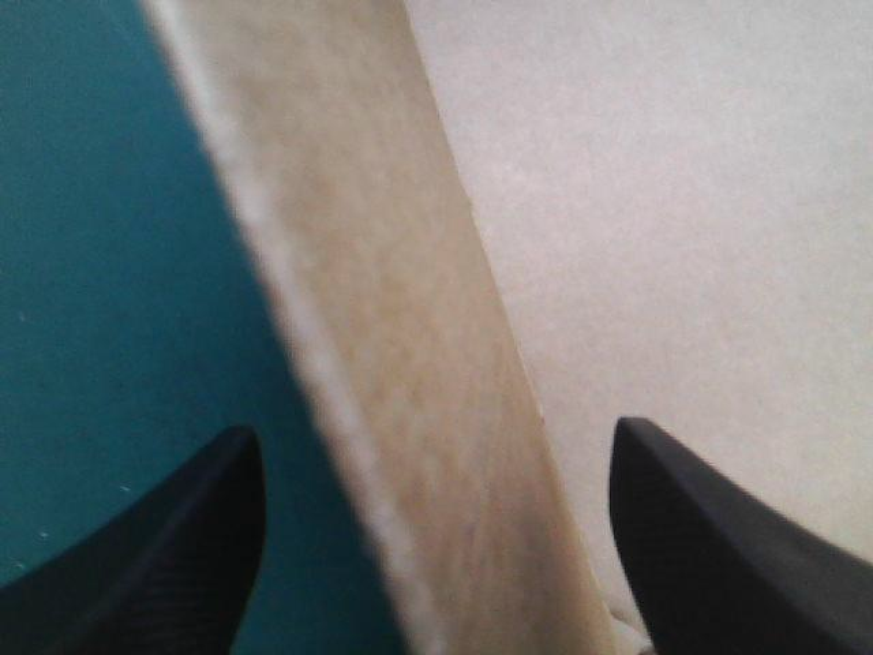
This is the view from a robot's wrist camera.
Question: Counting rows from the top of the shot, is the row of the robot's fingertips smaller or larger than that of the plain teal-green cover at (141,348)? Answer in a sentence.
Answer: The row number is larger for the robot's fingertips.

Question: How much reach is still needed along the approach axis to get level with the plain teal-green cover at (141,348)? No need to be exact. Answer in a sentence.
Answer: The approach-axis offset between the TCP and the plain teal-green cover at (141,348) is 62 mm.

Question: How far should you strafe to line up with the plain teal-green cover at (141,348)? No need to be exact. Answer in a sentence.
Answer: Relative to the jaws, the side-to-side position of the plain teal-green cover at (141,348) is 77 mm left.

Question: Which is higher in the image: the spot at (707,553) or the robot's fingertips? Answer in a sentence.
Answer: In the image, the robot's fingertips appear higher than the spot at (707,553).

